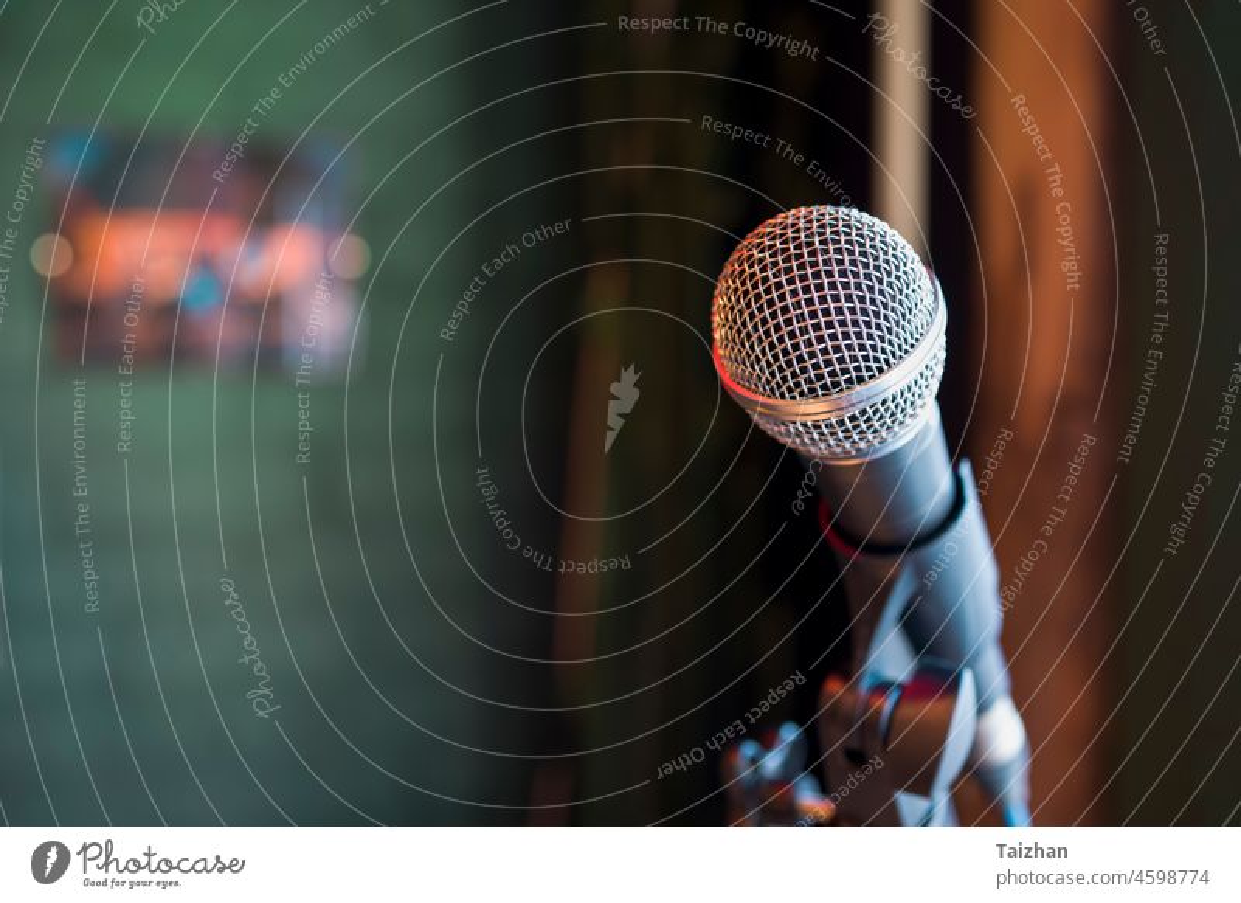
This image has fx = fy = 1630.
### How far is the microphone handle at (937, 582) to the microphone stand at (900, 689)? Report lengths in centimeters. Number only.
2.9

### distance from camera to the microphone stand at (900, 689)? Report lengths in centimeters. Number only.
36.9

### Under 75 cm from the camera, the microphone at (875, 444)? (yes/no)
Yes.

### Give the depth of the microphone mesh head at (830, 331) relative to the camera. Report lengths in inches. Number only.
13.1

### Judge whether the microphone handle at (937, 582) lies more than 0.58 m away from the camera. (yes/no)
No.

